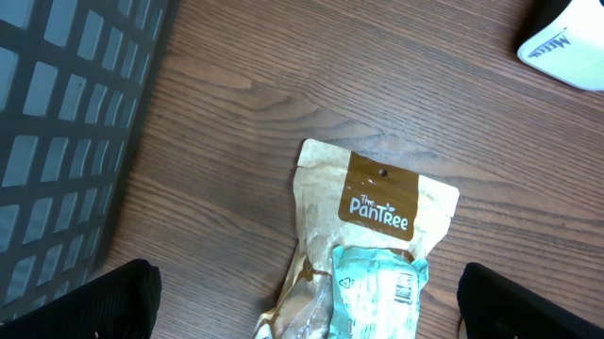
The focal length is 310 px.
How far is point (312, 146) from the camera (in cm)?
27.5
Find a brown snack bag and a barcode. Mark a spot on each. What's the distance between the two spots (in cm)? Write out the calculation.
Brown snack bag: at (370, 205), depth ≈ 25.8 cm
Barcode: at (403, 292), depth ≈ 23.6 cm
Offset across the image ≈ 6.8 cm
Depth offset = 25.8 − 23.6 = 2.2 cm
Distance = √(offset across the image² + depth offset²) = √(6.8² + 2.2²) = 7.1 cm
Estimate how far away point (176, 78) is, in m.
0.288
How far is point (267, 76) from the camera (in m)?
0.287
